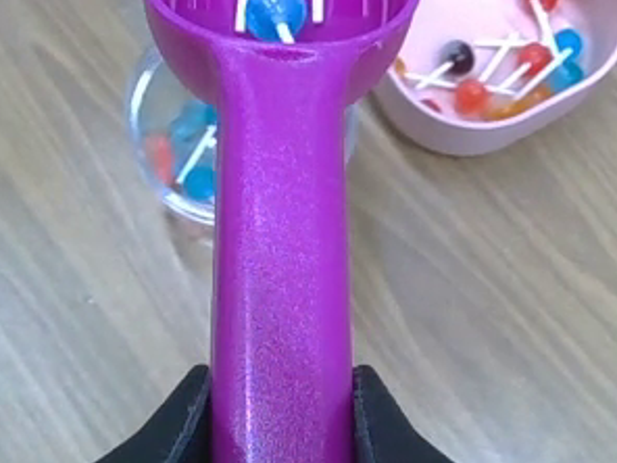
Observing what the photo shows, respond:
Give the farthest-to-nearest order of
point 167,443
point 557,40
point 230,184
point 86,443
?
point 557,40 > point 86,443 > point 230,184 > point 167,443

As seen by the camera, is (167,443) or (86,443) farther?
(86,443)

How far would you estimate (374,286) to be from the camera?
13.41 inches

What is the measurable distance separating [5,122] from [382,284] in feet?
0.587

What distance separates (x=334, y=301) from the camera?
13.0cm

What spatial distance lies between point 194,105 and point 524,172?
14.3 centimetres

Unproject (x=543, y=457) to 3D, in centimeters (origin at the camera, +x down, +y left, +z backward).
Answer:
(9.1, -9.4, -32.2)

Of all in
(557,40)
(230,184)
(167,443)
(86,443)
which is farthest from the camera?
(557,40)

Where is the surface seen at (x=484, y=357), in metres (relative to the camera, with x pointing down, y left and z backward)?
(0.052, -0.072, -0.332)

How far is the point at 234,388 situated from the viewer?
0.403 ft

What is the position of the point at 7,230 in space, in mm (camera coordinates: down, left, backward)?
(0, 128, -349)

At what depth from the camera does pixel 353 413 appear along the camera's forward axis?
0.410 ft

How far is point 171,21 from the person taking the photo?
15.8 cm

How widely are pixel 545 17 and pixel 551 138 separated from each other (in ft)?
0.166

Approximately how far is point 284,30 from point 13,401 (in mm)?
216

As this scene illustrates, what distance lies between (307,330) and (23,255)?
0.250 m

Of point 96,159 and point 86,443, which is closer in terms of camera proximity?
point 86,443

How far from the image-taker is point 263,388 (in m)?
0.122

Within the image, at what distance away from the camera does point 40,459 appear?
0.324 metres

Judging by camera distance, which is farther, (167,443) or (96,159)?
(96,159)

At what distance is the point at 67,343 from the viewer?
1.104 ft

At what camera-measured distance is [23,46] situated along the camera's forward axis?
370 mm

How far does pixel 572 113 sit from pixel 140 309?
0.669 feet
